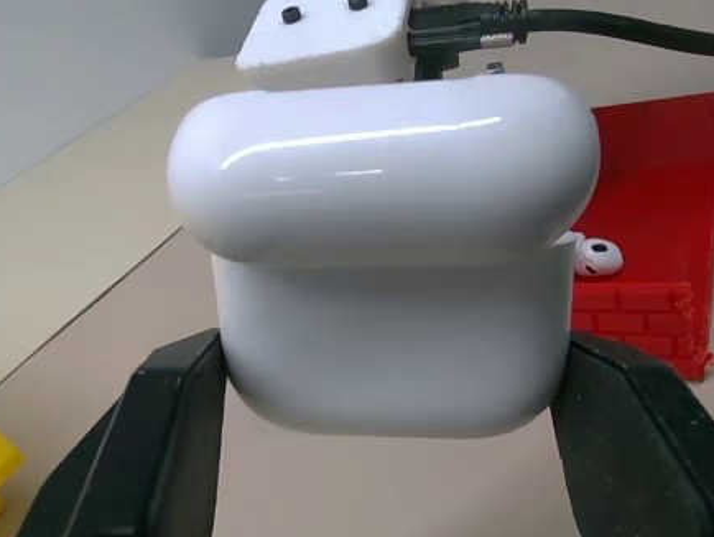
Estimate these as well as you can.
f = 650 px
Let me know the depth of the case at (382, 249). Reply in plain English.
7.3 cm.
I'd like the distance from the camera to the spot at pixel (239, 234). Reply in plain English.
It's 7.3 cm away.
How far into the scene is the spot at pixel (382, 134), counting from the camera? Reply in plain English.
7.0 cm, roughly.
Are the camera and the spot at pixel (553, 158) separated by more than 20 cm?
No.
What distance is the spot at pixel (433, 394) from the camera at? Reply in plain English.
It's 8.8 cm away.
